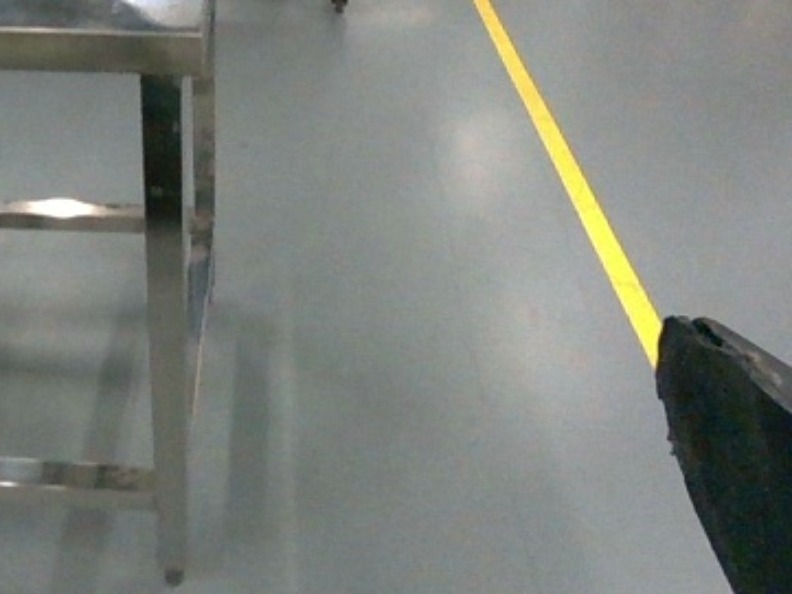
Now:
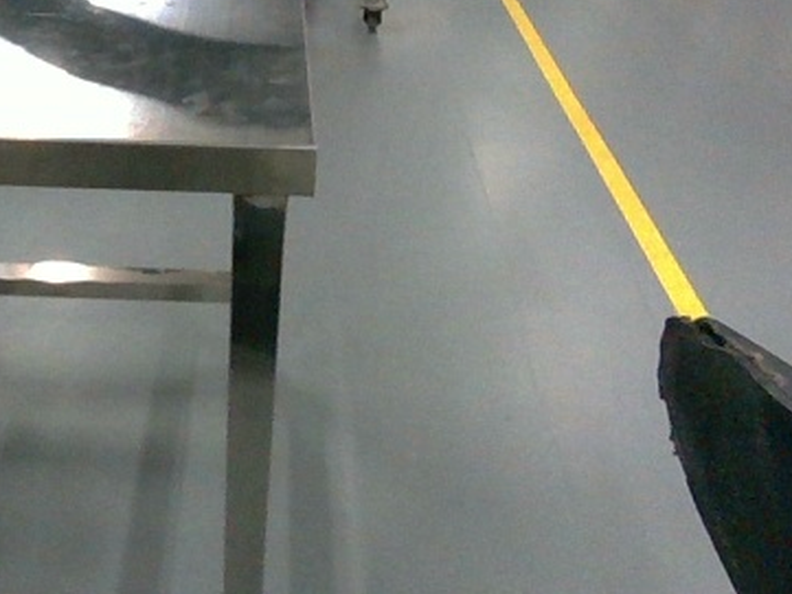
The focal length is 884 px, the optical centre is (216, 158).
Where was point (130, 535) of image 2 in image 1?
[90, 430]
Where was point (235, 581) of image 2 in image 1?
[163, 427]
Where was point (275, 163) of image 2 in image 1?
[169, 48]
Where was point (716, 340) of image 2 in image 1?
on the gripper
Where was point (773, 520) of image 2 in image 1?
on the gripper
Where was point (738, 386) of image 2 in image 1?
on the gripper
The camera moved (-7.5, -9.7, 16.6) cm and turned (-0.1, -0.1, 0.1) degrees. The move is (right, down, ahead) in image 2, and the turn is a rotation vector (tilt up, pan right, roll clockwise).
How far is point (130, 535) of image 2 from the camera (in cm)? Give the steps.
Match in image 1: (90, 430)
Lens distortion: small
With the camera's turn undone = (90, 430) rotated by (0.1, 0.1, -0.1) degrees = (92, 428)
Parallax in y = 428 - 535 = -107 px
Pixels from centre = 428 - 158 = 270 px
Depth = (focal length * move down - pixels from centre * move ahead) / parallax = (884 * (-9.7) - 270 * 16.6) / (-107) = (-8574.8 - 4482) / (-107) = -13056.8 / (-107) = 122.0 cm
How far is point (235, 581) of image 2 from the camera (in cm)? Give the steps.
Match in image 1: (163, 427)
Lens distortion: small
With the camera's turn undone = (163, 427) rotated by (0.1, 0.1, -0.1) degrees = (165, 425)
Parallax in y = 425 - 581 = -156 px
Pixels from centre = 425 - 158 = 267 px
Depth = (focal length * move down - pixels from centre * move ahead) / parallax = (884 * (-9.7) - 267 * 16.6) / (-156) = (-8574.8 - 4432.2) / (-156) = -13007 / (-156) = 83.4 cm
